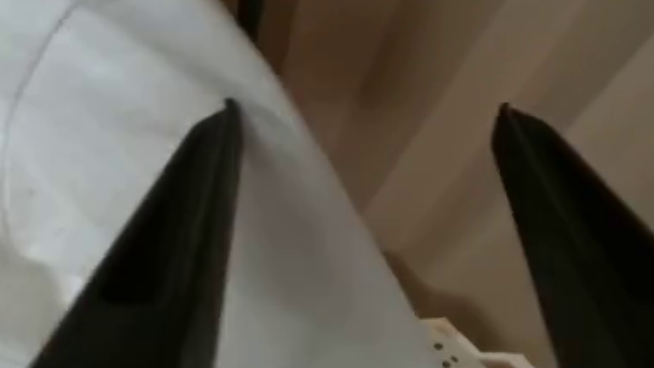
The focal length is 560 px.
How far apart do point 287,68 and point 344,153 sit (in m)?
0.187

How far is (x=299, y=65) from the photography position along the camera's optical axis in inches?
36.31

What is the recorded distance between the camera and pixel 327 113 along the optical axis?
973 mm

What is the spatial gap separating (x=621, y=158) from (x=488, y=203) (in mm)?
230

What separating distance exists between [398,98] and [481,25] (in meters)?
0.201

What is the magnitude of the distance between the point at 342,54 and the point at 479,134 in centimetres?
24.1

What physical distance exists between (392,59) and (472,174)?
0.230 m

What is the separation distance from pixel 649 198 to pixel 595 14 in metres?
0.301

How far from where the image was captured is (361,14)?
2.603ft

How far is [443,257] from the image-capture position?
1.106m

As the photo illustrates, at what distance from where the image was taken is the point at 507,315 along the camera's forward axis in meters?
1.160

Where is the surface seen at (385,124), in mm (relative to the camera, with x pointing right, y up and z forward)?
(98, 99, 919)

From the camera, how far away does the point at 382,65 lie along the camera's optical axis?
2.718 feet

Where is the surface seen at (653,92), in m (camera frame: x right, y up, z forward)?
(0.382, 0.107, 0.645)

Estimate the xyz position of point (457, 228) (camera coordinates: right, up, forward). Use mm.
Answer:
(235, -79, 1015)

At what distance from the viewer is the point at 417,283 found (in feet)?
3.984

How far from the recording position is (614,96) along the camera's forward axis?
0.672 metres

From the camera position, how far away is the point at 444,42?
2.440 ft
